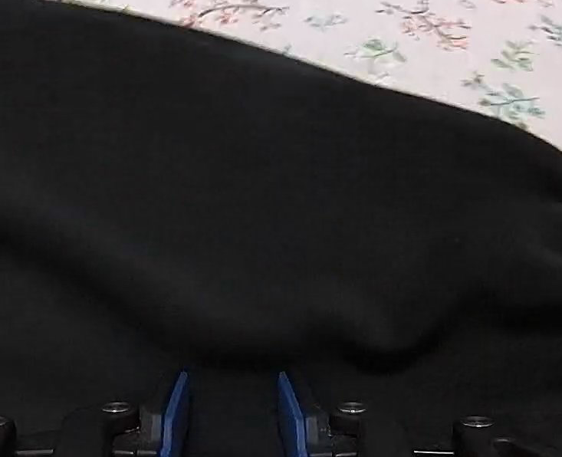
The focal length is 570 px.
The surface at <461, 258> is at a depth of 0.149 m.
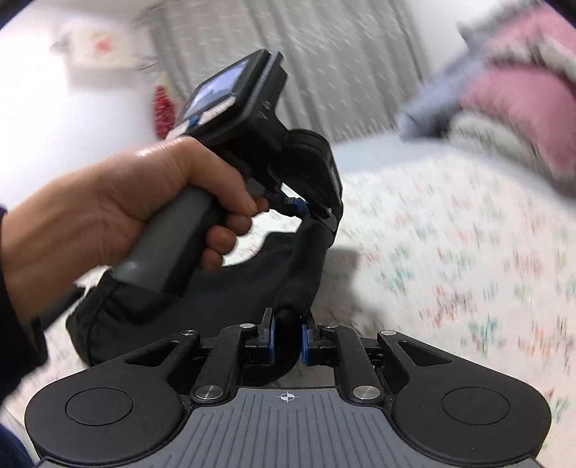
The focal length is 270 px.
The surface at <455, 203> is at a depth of 0.368 m.
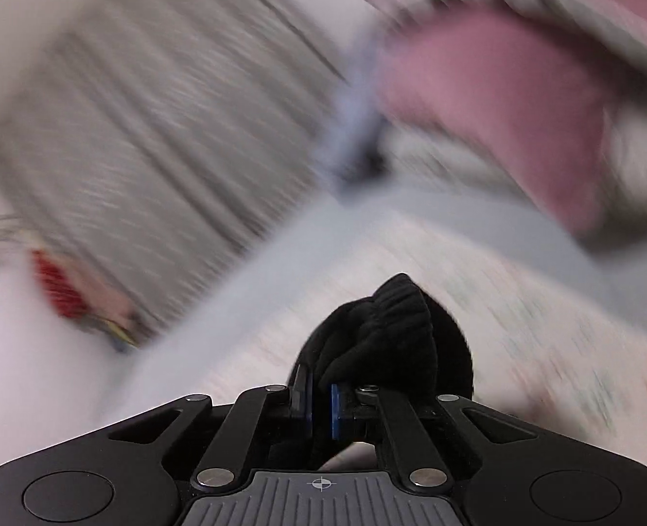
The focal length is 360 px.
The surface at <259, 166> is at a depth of 2.193 m.
